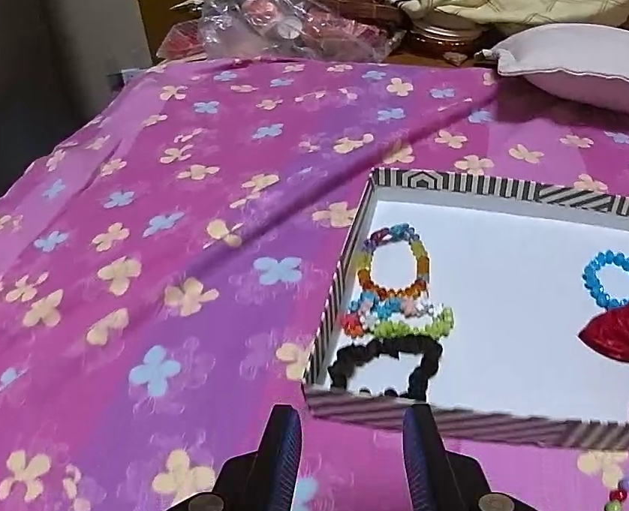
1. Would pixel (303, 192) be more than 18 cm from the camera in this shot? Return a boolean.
True
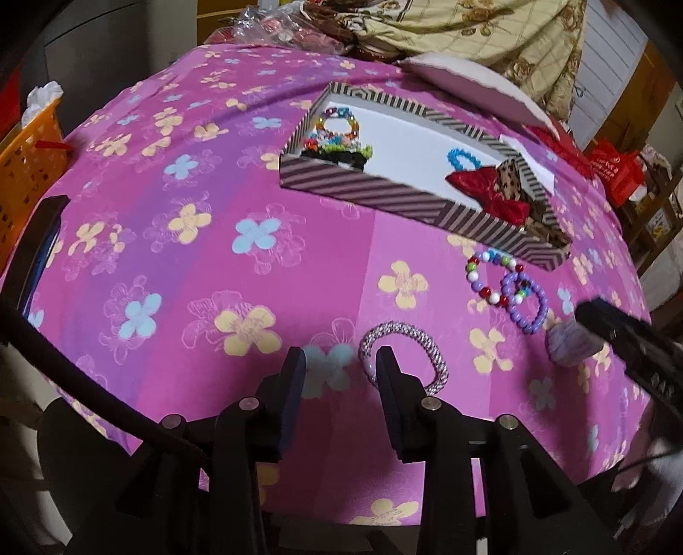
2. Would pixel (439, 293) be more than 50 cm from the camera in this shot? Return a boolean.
False
